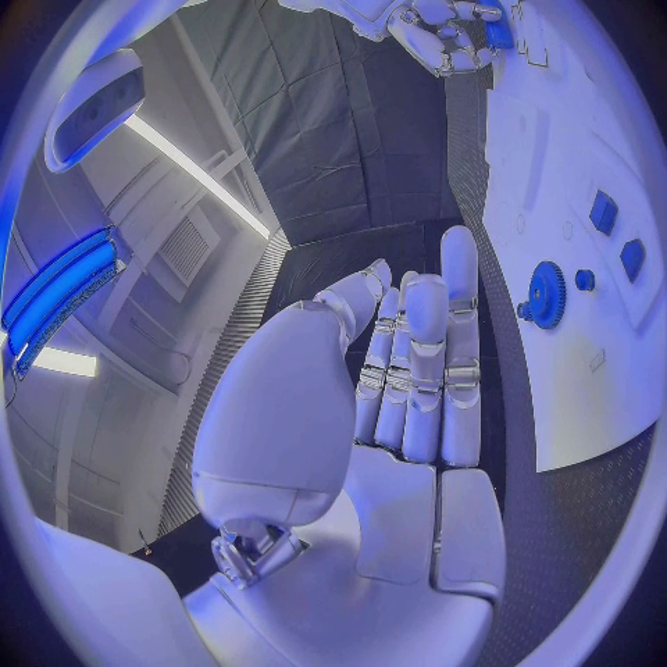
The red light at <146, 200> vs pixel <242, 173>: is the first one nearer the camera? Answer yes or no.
No red light visible.
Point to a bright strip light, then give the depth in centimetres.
<193, 170>, 99cm
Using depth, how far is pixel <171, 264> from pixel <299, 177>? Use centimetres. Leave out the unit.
127
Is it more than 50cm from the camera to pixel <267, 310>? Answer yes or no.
Yes.
